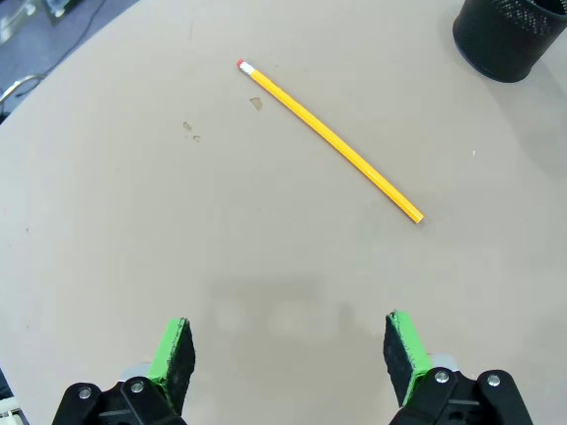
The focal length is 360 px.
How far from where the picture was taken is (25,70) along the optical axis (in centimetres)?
147.0

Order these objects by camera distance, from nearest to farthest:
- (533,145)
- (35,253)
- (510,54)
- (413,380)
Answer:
(413,380)
(510,54)
(533,145)
(35,253)

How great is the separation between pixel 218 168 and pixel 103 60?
0.176 metres

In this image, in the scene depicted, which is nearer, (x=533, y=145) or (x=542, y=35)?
(x=542, y=35)

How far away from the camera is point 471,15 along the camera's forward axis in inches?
8.34

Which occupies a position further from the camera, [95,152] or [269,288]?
[95,152]

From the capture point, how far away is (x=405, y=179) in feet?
0.796

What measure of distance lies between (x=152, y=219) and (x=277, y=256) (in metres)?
0.101

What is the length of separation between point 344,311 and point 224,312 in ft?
0.275

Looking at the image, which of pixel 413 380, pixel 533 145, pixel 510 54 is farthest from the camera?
pixel 533 145

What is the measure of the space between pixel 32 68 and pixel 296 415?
204.9 centimetres

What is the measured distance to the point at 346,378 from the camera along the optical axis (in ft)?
0.737

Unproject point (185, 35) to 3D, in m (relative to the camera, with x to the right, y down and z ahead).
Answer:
(-0.087, -0.161, 0.288)

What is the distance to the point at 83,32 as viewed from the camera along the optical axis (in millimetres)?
1469

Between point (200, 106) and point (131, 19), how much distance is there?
0.143m

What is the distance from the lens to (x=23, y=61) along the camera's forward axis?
1.489 meters

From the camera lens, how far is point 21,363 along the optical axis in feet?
0.843

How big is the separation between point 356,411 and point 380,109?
0.219 m

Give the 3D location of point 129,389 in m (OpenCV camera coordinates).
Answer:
(-0.044, 0.051, 0.087)

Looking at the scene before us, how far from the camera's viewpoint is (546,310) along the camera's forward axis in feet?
0.695

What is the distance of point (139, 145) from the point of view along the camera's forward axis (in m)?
0.274

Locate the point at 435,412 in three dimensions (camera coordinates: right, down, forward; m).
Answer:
(0.039, 0.050, 0.075)

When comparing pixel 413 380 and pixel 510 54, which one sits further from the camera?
pixel 510 54
